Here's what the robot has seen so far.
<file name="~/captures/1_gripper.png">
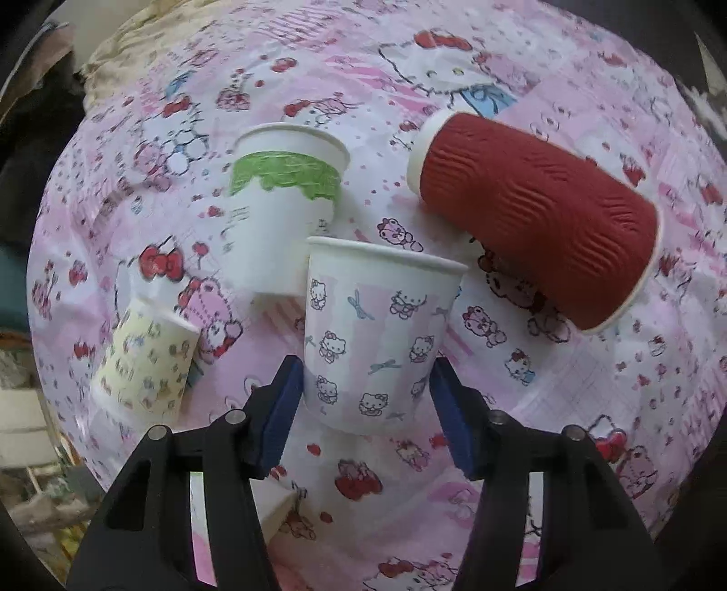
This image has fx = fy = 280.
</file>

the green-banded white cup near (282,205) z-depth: 11.8 cm
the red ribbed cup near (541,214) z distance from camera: 10.1 cm
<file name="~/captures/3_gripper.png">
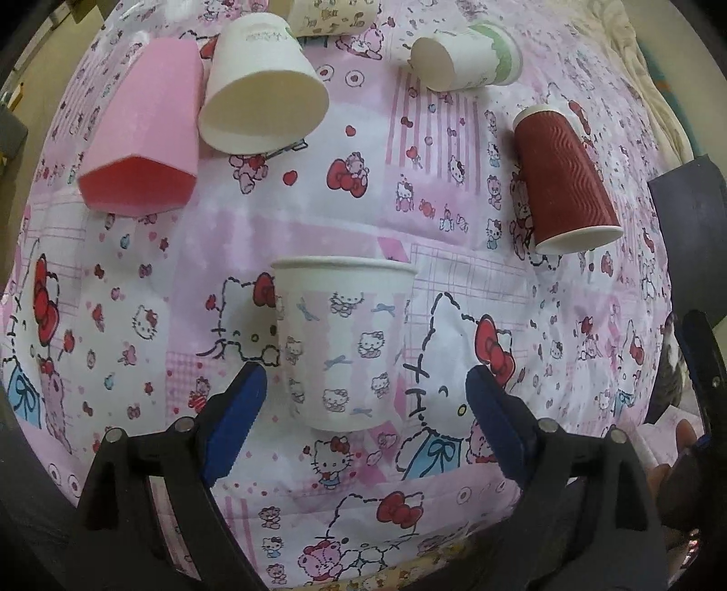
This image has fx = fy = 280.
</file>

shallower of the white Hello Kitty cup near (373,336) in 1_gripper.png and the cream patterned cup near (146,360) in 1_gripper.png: the white Hello Kitty cup
